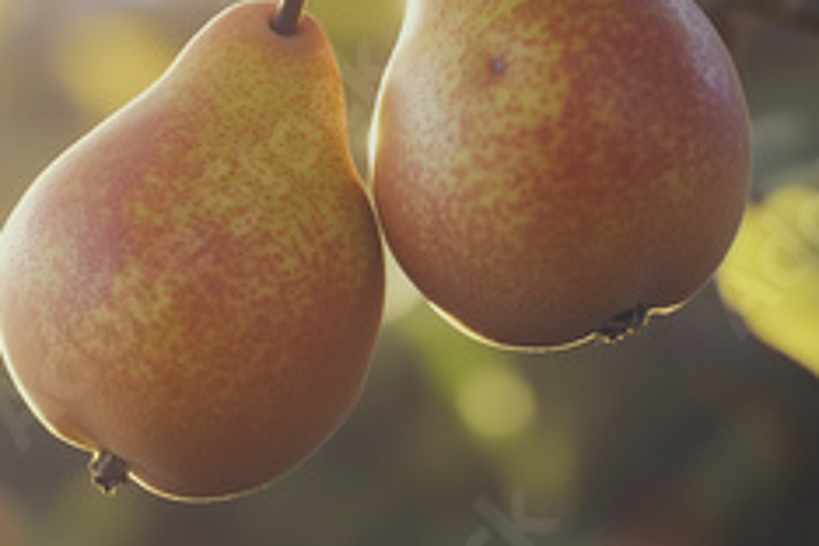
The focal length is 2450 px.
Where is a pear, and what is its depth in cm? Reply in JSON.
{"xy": [201, 271], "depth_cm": 41.0}
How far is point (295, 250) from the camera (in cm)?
41.1
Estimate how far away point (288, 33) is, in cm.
45.7
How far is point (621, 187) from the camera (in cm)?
40.1
